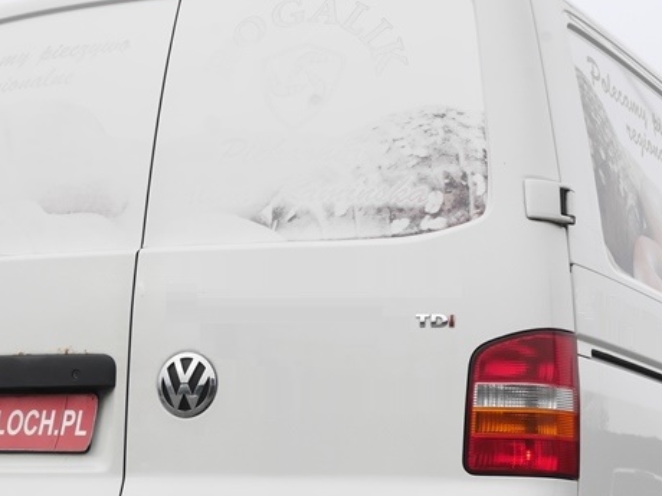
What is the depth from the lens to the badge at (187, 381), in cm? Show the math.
Edge pixels: (187, 351), (187, 418)
Actual span across the view ≈ 13.4 cm
Span in pixels = 418 - 351 = 67 px
Focal length ≈ 2040 px
Distance from the camera = focal length * actual span / span in pixels = 2040 * 13.4 / 67 = 408.0 cm
